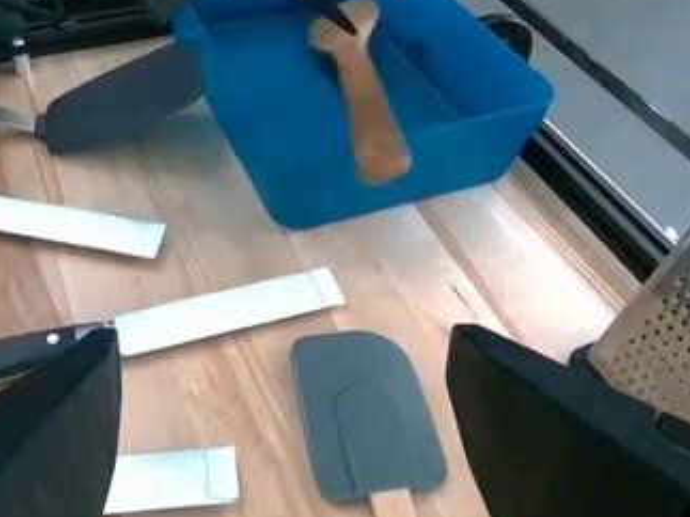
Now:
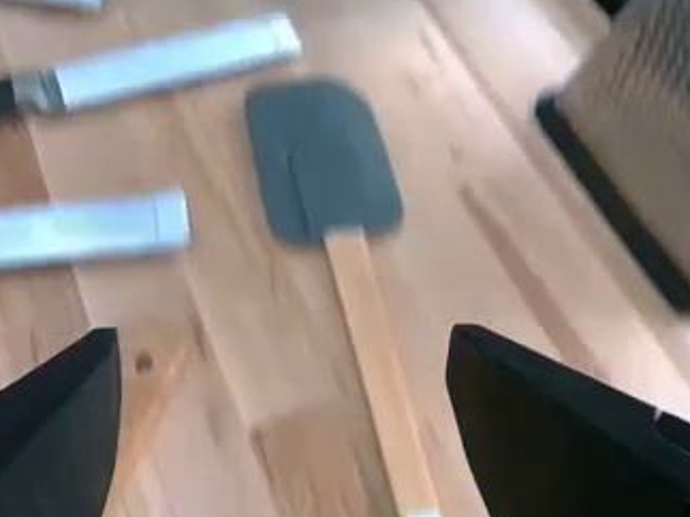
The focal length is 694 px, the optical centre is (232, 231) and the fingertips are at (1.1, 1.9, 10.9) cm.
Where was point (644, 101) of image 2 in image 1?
[678, 357]
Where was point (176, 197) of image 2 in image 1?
[227, 452]
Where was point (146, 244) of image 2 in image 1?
[196, 500]
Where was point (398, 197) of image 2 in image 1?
[441, 452]
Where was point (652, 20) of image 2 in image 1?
[680, 281]
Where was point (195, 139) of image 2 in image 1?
[244, 389]
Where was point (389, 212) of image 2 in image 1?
[433, 470]
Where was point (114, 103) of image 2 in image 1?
[169, 351]
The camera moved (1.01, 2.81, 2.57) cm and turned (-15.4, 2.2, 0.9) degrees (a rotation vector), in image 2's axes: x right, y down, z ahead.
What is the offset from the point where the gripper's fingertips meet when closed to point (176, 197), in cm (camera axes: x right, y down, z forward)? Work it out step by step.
Same point in image 1: (227, 452)
Lens distortion: small
Corrected for the turn = (227, 452) rotated by (15.4, -2.2, -0.9) degrees = (203, 259)
Disparity in y = 259 - 197 = 62 px
Pixels from centre = 259 - 231 = 28 px
Depth = (focal length × move down - pixels from centre × move ahead) / disparity = (694 × 2.81 - 28 × 2.57) / 62 = (1950.14 - 71.96) / 62 = 1878.18 / 62 = 30.3 cm
Right of the camera = (x - centre x) × depth / focal length = (176 - 232) × 30.3 / 694 = -2.4 cm
Down from the camera = (y - centre y) × depth / focal length = (197 - 231) × 30.3 / 694 = -1.5 cm
From the fingertips = (right, down, depth) - fingertips = (-2.4, -1.5, 30.3) - (1.1, 1.9, 10.9) = (-3.5, -3.4, 19.4) cm
Is that point where the fingertips would close? no
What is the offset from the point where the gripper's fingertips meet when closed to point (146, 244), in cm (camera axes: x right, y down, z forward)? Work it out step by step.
Same point in image 1: (196, 500)
Lens distortion: small
Corrected for the turn = (196, 500) rotated by (15.4, -2.2, -0.9) degrees = (175, 302)
Disparity in y = 302 - 244 = 58 px
Pixels from centre = 302 - 231 = 71 px
Depth = (focal length × move down - pixels from centre × move ahead) / disparity = (694 × 2.81 - 71 × 2.57) / 58 = (1950.14 - 182.47) / 58 = 1767.67 / 58 = 30.5 cm
Right of the camera = (x - centre x) × depth / focal length = (146 - 232) × 30.5 / 694 = -3.8 cm
Down from the camera = (y - centre y) × depth / focal length = (244 - 231) × 30.5 / 694 = 0.6 cm
From the fingertips = (right, down, depth) - fingertips = (-3.8, 0.6, 30.5) - (1.1, 1.9, 10.9) = (-4.9, -1.3, 19.6) cm
Is that point where the fingertips would close? no
